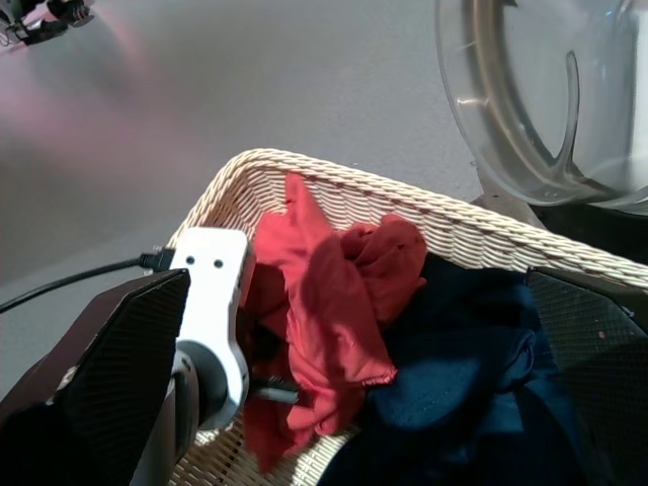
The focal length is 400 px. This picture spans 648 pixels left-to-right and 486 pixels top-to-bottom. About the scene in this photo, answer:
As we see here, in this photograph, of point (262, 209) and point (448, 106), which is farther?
point (448, 106)

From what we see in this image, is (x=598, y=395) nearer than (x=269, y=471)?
Yes

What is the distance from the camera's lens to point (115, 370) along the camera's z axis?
70 millimetres

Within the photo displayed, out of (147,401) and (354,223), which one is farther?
(354,223)

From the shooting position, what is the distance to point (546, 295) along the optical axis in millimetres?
96

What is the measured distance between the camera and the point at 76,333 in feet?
0.227

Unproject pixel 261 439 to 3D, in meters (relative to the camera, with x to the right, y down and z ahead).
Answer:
(-0.039, 0.128, 0.253)

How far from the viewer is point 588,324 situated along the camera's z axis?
82 mm

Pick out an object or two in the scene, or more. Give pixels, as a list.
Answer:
- peak (304, 264)

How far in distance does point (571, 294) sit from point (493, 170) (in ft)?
1.008

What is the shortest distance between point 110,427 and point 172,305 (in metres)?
0.031

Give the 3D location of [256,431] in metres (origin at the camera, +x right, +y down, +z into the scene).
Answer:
(-0.042, 0.122, 0.252)

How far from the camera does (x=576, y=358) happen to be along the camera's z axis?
0.088 m

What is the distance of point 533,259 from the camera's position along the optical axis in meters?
0.270

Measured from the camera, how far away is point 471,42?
35.5 cm

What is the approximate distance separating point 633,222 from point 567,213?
0.156ft

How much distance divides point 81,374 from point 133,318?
1.6 centimetres

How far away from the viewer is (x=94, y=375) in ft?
0.211
